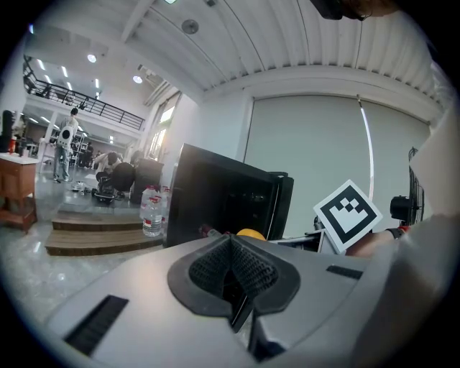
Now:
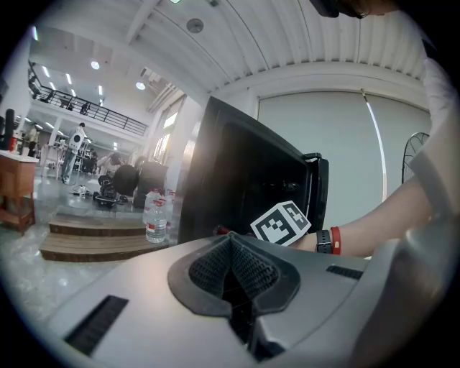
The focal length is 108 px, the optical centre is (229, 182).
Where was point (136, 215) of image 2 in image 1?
[134, 211]
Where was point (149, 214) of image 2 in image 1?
[146, 210]
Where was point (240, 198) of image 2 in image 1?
[222, 202]
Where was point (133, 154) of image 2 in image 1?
[129, 148]
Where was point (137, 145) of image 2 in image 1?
[133, 139]
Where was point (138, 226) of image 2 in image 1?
[135, 221]
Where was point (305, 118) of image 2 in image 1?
[297, 122]
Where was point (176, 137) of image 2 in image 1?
[172, 133]
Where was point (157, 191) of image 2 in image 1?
[153, 188]
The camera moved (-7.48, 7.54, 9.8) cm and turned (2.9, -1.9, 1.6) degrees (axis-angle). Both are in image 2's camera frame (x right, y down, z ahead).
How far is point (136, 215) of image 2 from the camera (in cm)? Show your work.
Same point in image 1: (134, 211)
Lens distortion: too large to triangulate
Depth ≈ 143.4 cm
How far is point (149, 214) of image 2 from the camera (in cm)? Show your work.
Same point in image 1: (146, 210)
Lens distortion: too large to triangulate
Depth ≈ 122.3 cm
